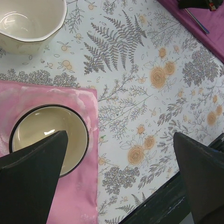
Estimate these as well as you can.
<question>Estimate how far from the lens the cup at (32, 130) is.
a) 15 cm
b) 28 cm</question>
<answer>b</answer>
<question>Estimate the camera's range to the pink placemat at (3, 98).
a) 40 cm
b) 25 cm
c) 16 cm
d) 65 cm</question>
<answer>b</answer>
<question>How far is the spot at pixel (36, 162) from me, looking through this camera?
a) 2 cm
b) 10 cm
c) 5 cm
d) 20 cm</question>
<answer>b</answer>
